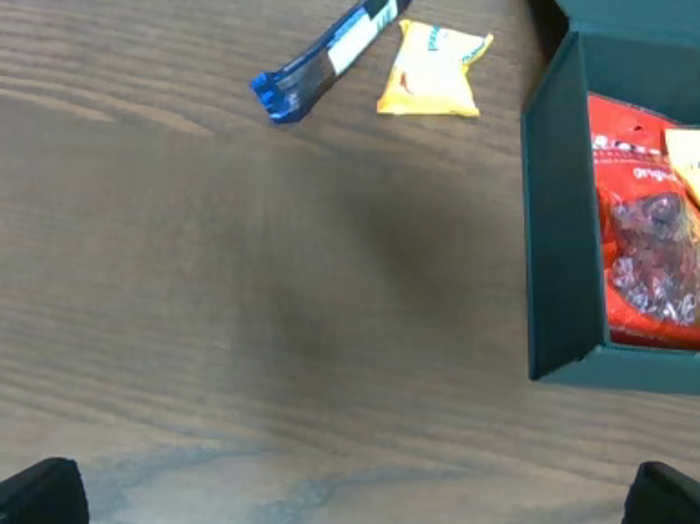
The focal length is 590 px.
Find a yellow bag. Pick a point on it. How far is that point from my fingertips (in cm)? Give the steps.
Where the fingertips would meet: at (345, 494), depth ≈ 9.5 cm
Yellow bag: at (428, 91), depth ≈ 36.4 cm
Forward = object depth − fingertip depth = 36.4 − 9.5 = 26.9 cm
Right of the fingertips ≈ 4.9 cm
Down from the fingertips ≈ -15.4 cm
Distance = √(forward² + right² + down²) = √(26.9² + 4.9² + (-15.4)²) = 31.4 cm
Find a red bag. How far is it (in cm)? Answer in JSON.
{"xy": [662, 285], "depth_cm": 31.2}
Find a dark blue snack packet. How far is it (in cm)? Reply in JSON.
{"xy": [287, 87], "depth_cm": 35.3}
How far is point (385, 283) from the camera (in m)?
0.342
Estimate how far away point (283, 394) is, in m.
0.316
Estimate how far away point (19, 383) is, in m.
0.307
